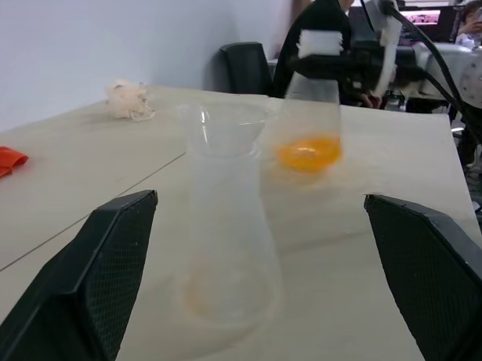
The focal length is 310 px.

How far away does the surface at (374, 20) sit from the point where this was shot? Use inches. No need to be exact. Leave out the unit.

11

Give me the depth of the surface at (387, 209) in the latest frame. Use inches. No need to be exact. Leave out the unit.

4

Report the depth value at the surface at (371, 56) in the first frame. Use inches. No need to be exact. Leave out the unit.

12

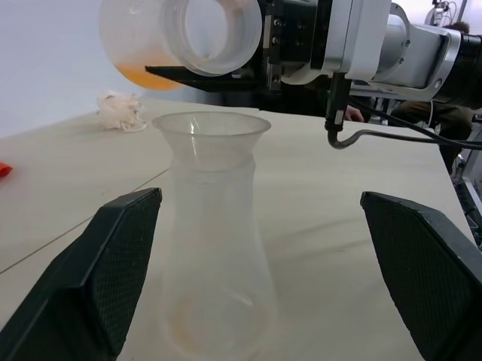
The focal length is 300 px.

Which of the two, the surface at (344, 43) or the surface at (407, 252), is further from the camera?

surface at (344, 43)

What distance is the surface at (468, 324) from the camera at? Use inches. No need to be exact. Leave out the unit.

2

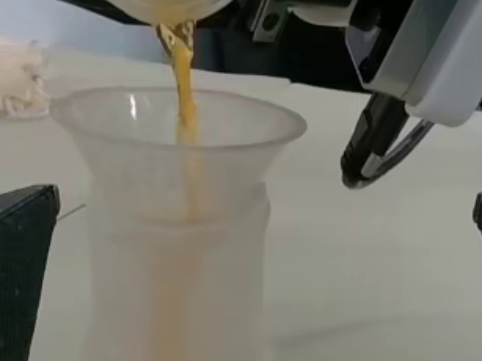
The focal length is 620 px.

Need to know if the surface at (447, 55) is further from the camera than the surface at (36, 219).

yes

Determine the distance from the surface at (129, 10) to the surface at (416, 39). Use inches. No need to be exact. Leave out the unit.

3

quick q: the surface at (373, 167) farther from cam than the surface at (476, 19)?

yes

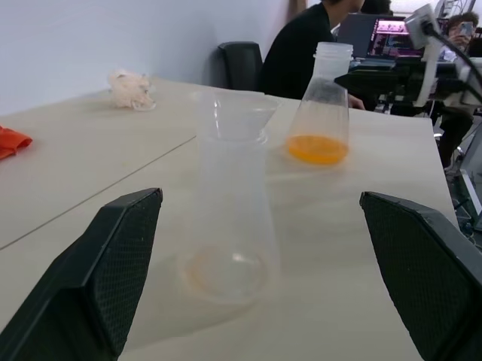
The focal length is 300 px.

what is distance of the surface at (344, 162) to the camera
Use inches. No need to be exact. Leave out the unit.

17

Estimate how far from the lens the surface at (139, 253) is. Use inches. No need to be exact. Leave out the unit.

3

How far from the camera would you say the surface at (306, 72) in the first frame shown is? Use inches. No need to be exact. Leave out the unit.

12

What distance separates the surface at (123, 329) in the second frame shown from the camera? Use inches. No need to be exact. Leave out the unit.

3

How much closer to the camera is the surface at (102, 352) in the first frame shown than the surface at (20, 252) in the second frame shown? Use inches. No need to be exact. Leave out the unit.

8

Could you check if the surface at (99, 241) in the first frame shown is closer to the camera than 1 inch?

no

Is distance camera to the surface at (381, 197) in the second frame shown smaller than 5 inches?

yes

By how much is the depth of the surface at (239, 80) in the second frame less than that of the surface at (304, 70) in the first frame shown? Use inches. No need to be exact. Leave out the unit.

5

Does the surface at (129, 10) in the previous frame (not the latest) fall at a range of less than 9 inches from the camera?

yes

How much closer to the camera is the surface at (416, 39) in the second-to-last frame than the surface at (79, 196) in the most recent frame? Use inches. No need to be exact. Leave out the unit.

7

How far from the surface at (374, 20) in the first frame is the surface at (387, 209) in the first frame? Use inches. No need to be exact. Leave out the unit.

11

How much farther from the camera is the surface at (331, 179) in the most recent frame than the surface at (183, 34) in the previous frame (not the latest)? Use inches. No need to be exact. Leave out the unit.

9

